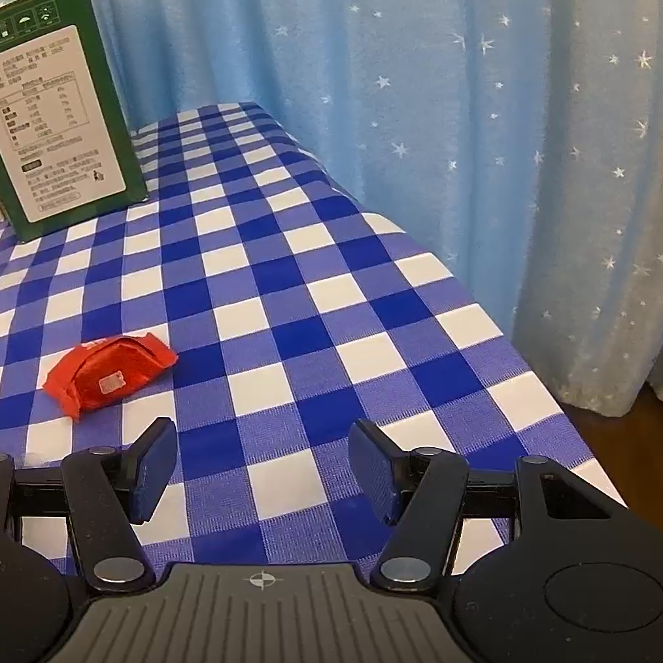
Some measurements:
The estimated width of the red snack packet is 3.2 cm.
The green box appears at a camera distance of 31.3 cm.
Looking through the camera, the red snack packet is about 23.2 cm away.
